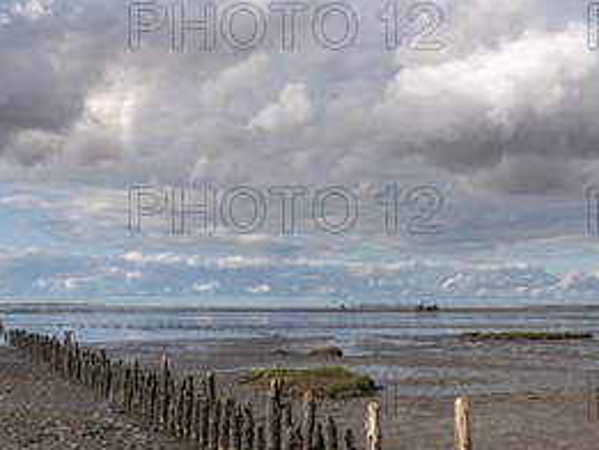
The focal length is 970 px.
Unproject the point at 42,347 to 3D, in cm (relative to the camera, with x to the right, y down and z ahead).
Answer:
(-1454, 703, 5568)

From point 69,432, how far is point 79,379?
1624 cm

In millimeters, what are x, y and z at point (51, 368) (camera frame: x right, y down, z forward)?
(-12472, 7297, 49440)

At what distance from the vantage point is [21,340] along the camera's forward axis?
212ft

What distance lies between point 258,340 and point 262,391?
3940 centimetres

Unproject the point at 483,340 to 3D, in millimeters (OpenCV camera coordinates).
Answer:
(14490, 9182, 75439)

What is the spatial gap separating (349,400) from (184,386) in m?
8.35

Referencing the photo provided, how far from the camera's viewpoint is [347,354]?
5810 cm

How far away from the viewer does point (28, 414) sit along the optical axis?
100 ft

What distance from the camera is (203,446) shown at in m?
23.9

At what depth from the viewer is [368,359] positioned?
5408 cm

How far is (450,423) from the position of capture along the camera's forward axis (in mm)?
27251

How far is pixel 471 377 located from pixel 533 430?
1663cm

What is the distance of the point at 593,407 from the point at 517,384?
28.7ft

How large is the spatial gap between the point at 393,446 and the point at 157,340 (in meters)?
56.0

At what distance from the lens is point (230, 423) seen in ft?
72.7

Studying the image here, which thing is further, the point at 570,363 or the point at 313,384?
the point at 570,363

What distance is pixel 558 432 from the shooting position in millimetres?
25539

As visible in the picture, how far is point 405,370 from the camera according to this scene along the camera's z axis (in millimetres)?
46363
